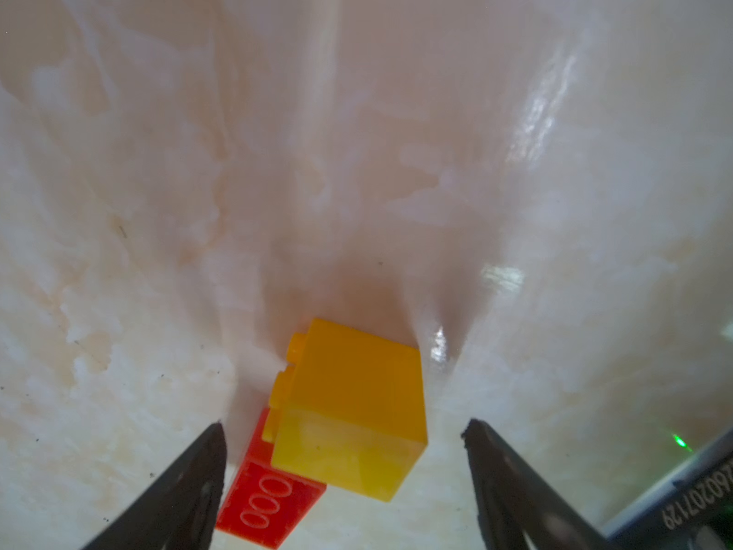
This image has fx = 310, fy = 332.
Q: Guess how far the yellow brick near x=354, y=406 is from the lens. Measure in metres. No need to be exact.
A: approx. 0.08 metres
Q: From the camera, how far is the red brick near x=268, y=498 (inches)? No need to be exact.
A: approx. 5 inches
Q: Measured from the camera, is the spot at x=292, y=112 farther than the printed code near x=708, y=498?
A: no
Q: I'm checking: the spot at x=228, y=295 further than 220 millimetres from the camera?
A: no
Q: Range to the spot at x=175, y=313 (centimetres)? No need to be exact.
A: approx. 11 centimetres
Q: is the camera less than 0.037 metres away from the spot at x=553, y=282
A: no
